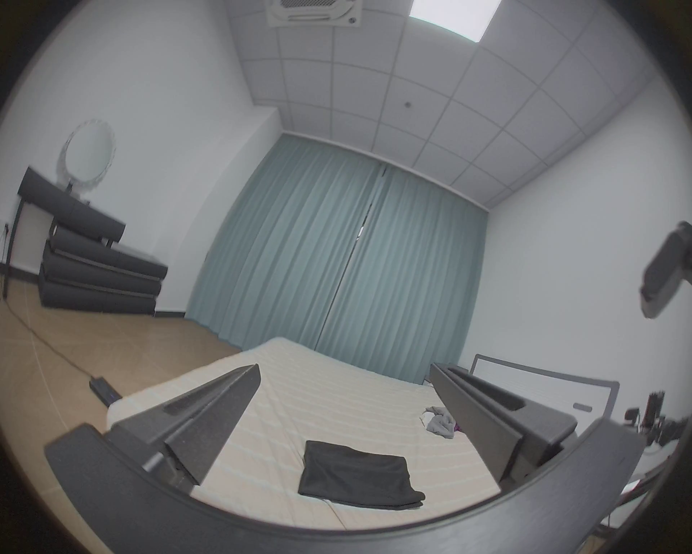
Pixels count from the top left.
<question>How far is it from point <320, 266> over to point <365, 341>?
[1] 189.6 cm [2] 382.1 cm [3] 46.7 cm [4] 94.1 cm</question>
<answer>[4] 94.1 cm</answer>
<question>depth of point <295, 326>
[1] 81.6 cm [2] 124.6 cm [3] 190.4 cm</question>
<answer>[3] 190.4 cm</answer>
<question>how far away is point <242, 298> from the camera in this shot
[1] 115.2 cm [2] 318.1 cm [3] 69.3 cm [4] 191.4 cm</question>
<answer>[4] 191.4 cm</answer>
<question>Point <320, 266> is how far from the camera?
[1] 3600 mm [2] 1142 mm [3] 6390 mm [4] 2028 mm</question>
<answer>[4] 2028 mm</answer>
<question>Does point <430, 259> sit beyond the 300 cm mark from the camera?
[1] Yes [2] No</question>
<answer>[2] No</answer>
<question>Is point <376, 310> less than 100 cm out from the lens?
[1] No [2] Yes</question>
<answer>[1] No</answer>
